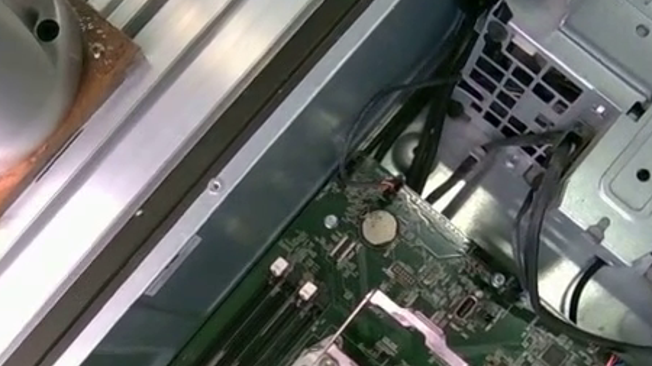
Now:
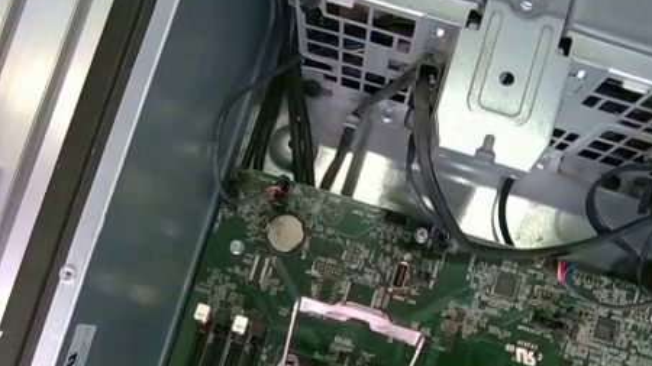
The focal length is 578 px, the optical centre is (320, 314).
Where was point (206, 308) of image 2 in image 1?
[284, 264]
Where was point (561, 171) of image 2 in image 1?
[647, 276]
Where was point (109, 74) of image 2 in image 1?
[319, 32]
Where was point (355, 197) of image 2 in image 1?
[453, 221]
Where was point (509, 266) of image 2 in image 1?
[564, 341]
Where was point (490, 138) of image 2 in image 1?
[606, 221]
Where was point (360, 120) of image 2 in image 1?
[485, 155]
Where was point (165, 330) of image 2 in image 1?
[239, 268]
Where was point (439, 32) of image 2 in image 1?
[599, 109]
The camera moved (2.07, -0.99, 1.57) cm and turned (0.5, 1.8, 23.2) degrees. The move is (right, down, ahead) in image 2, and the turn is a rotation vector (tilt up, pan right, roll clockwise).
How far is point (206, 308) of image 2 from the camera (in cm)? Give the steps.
Same point in image 1: (284, 264)
Lens distortion: small
Corrected for the turn = (284, 264) rotated by (-0.5, -1.8, -23.2) degrees = (250, 291)
Disparity in x = 250 − 206 = 44 px
Pixels from centre = 250 − 320 = -70 px
Depth = (focal length × move right − pixels from centre × move ahead) ÷ disparity = (578 × 2.07 − (-70) × 1.57) ÷ 44 = (1196.46 − (-109.9)) ÷ 44 = 1306.36 ÷ 44 = 29.7 cm
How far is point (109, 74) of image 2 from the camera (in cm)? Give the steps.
Same point in image 1: (319, 32)
Lens distortion: small
Corrected for the turn = (319, 32) rotated by (-0.5, -1.8, -23.2) degrees = (191, 64)
Disparity in x = 191 − 109 = 82 px
Pixels from centre = 191 − 320 = -129 px
Depth = (focal length × move right − pixels from centre × move ahead) ÷ disparity = (578 × 2.07 − (-129) × 1.57) ÷ 82 = (1196.46 − (-202.53)) ÷ 82 = 1398.99 ÷ 82 = 17.1 cm
